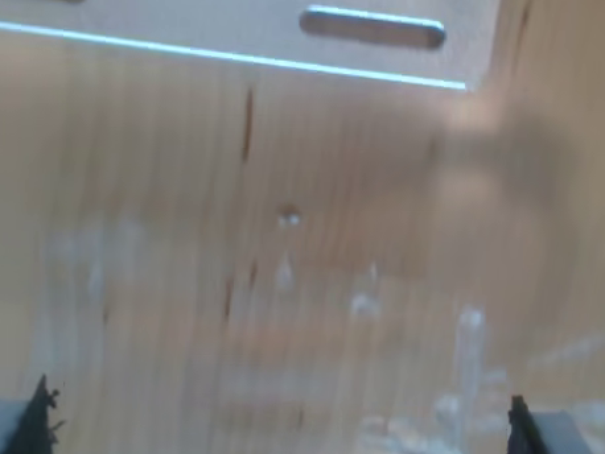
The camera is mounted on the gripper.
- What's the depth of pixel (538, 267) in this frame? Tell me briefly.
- Approximately 18.7 centimetres.
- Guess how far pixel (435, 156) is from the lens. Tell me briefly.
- Around 18.3 centimetres.
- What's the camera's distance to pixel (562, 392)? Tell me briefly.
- It's about 19.2 centimetres away.
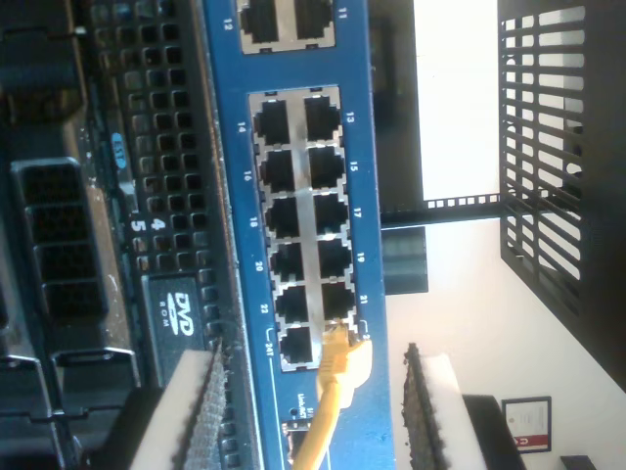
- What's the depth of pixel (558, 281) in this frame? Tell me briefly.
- Approximately 45.9 centimetres.
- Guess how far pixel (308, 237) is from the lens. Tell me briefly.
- Around 18.1 centimetres.
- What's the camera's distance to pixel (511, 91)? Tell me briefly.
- It's about 53.5 centimetres away.
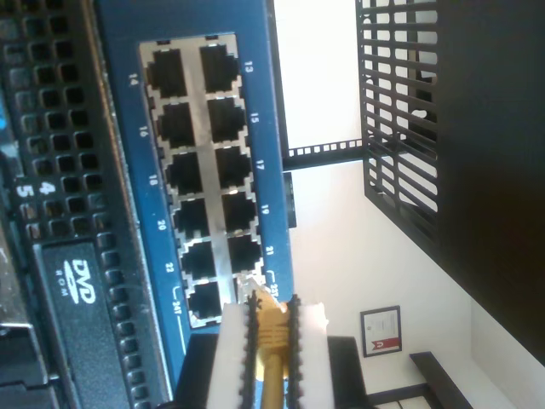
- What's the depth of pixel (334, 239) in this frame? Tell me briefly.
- Approximately 299.9 centimetres.
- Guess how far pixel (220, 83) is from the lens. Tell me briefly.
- Around 14.5 centimetres.
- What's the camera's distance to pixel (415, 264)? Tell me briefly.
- It's about 303.3 centimetres away.
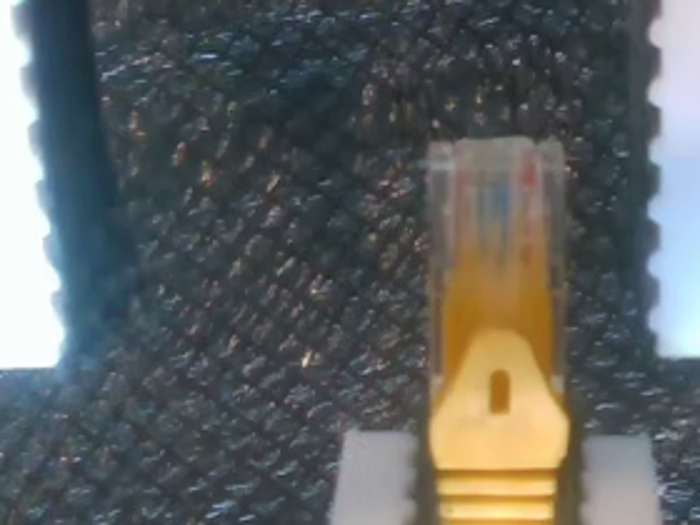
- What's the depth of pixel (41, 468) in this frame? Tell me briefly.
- Approximately 43.6 centimetres.
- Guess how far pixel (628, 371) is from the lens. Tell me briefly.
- Around 40.9 centimetres.
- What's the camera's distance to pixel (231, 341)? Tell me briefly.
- It's about 43.1 centimetres away.
